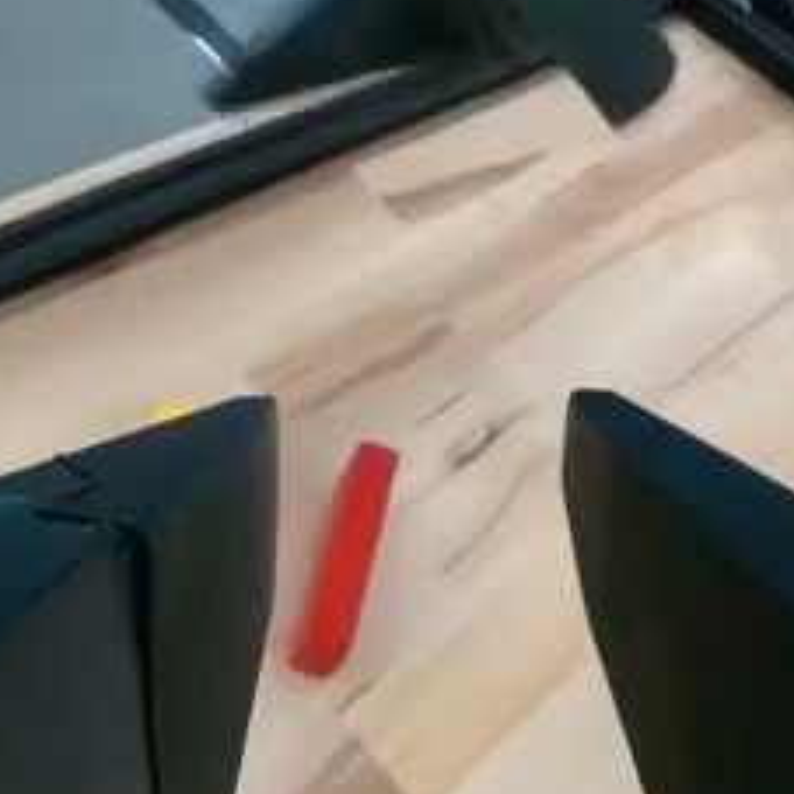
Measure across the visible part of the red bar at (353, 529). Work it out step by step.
True span: about 8.0 cm
Edges: (313, 676), (378, 440)
Span in the image = sqrt((378 - 313)^2 + (676 - 440)^2) = 245 px
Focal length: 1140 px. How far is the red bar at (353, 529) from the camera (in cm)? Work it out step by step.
Distance from the camera = focal length * true span / span in the image = 1140 * 8.0 / 245 = 37.2 cm
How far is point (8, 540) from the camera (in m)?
0.062
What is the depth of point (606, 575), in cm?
9.3
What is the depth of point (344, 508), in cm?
37.6
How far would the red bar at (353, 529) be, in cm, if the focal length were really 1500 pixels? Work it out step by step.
Distance from the camera = focal length * true span / span in the image = 1500 * 8.0 / 245 = 49.0 cm
